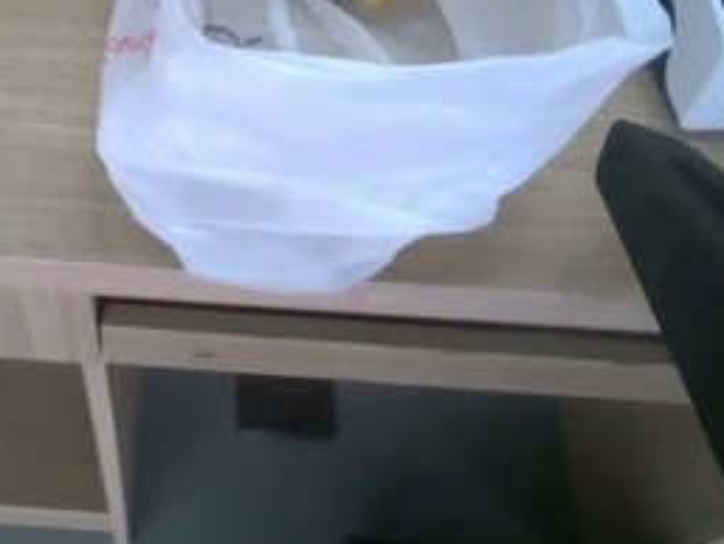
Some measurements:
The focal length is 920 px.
> camera to the spot at pixel (x=570, y=427) distance pls
Report lengths in inches.
Approx. 43.5 inches.
> Depth to the spot at pixel (x=32, y=266), please. Report lengths in inches.
Approx. 14.1 inches.
> Calculate the distance from the spot at pixel (x=564, y=255) to the spot at pixel (x=83, y=145). Report lengths in inches.
Approx. 8.2 inches.
